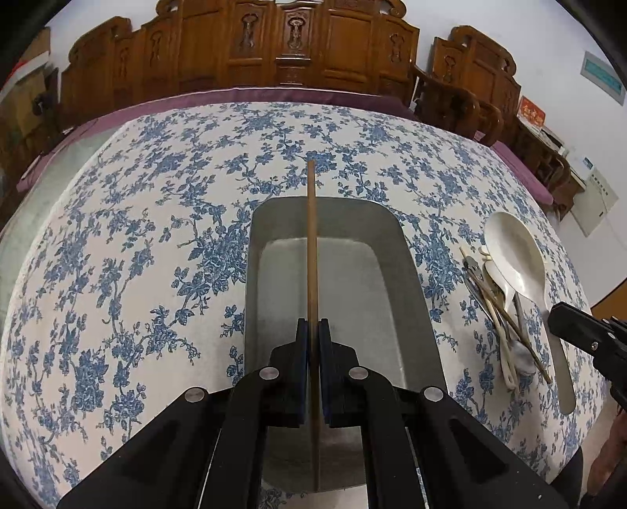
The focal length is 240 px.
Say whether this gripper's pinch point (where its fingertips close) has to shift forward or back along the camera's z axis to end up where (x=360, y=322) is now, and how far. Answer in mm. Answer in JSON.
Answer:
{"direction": "forward", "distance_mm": 67}

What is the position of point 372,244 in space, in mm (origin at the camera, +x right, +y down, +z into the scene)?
(59, -22, 235)

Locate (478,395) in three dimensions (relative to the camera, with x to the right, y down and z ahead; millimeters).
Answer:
(159, 124, 166)

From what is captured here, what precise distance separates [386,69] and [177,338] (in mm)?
1303

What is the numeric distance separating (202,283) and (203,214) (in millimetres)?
88

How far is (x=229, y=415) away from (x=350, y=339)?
14.0cm

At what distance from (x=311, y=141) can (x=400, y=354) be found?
336 mm

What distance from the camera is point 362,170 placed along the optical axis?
1.069ft

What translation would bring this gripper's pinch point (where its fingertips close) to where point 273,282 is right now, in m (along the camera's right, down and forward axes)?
(-0.034, -0.021, 0.077)

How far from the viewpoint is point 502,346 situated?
19.2 centimetres

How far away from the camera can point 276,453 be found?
0.434ft

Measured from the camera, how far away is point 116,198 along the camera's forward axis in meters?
0.25

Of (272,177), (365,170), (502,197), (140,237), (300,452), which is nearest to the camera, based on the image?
(300,452)

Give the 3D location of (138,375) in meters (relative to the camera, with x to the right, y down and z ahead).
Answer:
(-0.145, 0.090, 0.146)

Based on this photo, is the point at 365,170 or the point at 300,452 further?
the point at 365,170

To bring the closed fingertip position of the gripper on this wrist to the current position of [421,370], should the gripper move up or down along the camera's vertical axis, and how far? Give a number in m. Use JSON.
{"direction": "down", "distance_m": 0.043}

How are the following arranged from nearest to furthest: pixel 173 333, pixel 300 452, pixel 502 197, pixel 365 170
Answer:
pixel 300 452 < pixel 173 333 < pixel 365 170 < pixel 502 197

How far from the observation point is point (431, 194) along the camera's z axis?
1.051ft

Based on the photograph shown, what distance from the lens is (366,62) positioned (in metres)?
0.82

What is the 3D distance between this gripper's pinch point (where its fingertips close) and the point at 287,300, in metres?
0.07

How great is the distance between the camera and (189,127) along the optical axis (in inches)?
14.55

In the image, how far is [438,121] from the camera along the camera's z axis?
71.2 centimetres

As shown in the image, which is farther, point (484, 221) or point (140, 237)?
point (484, 221)

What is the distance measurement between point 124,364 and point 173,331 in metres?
0.06

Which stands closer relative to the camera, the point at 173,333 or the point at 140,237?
the point at 173,333

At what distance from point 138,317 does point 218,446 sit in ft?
0.60

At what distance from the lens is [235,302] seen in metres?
0.20
